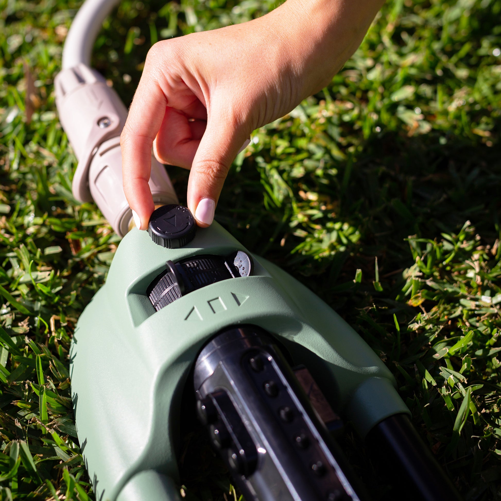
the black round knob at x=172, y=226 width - 2.3 cm
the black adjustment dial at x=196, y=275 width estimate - 5.3 cm
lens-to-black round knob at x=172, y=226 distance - 34.4 cm
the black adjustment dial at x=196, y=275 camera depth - 33.7 cm
